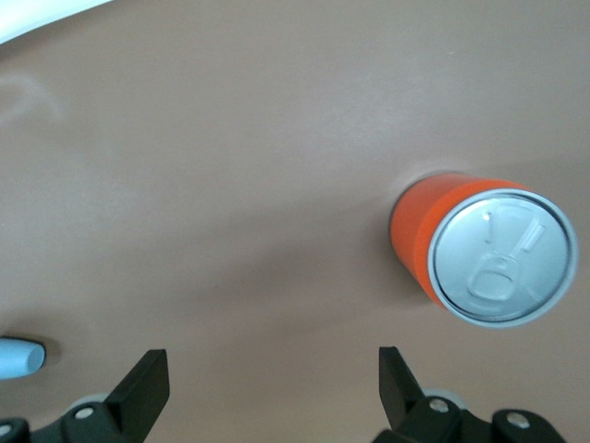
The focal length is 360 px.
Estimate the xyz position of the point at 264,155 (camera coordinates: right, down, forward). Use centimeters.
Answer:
(-5.2, -11.2, 61.5)

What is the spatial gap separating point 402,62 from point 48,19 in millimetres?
586

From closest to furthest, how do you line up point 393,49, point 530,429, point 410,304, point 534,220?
point 530,429
point 534,220
point 393,49
point 410,304

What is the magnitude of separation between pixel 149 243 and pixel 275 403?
0.392m

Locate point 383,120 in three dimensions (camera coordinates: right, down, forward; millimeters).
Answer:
(145, -166, 588)

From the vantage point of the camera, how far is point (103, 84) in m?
0.616

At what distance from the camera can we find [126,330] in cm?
69.8

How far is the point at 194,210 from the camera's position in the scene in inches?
25.33

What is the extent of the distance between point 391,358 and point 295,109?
522 millimetres

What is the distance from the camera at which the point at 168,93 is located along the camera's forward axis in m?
0.610

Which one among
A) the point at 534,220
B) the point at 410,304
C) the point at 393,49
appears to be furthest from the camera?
the point at 410,304

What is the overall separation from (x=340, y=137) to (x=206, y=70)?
25.0 cm

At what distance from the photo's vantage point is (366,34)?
1.861ft

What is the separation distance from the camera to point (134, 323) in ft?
2.277

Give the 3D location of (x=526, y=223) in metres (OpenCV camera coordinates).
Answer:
(0.262, 0.002, 0.402)

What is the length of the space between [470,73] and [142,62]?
538mm

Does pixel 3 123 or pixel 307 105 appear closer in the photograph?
pixel 307 105

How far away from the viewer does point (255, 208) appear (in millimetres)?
634

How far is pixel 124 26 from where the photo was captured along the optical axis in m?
0.597

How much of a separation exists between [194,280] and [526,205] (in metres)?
0.536

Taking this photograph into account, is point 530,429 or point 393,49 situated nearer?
point 530,429

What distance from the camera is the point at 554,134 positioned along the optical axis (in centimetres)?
56.8

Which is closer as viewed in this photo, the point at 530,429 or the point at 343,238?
the point at 530,429
